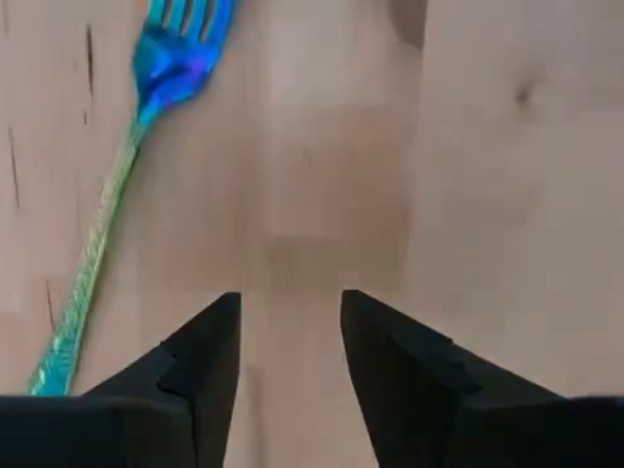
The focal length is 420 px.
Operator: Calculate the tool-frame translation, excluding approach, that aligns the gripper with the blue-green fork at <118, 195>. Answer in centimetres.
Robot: 5.6 cm to the left; 2.2 cm up.
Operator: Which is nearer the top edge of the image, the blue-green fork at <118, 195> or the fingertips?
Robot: The blue-green fork at <118, 195>.
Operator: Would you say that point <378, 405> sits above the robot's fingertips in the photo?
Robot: No.
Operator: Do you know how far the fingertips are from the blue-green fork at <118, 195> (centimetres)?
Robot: ~7.0 cm.
